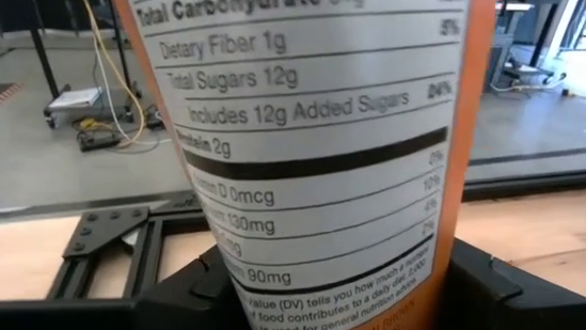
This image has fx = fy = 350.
- the nutrition table near (x=330, y=254) depth estimate: 0.05 meters
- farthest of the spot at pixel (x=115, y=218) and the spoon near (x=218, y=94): No spoon in this image
